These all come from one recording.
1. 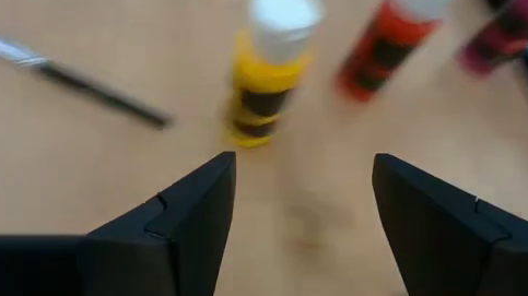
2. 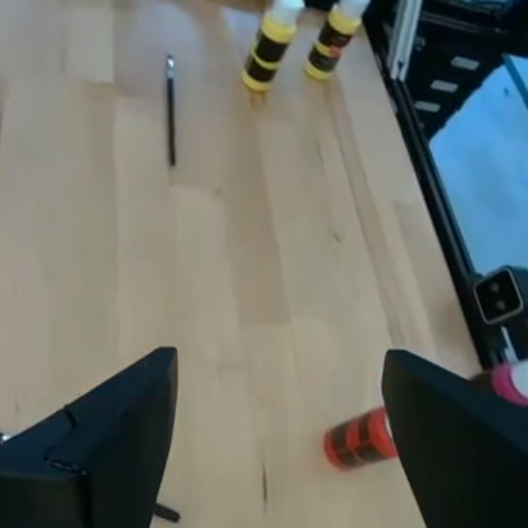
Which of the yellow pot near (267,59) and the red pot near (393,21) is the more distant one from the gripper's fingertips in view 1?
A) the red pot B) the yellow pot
A) the red pot
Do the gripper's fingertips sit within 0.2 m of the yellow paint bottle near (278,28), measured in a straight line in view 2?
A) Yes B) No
B) No
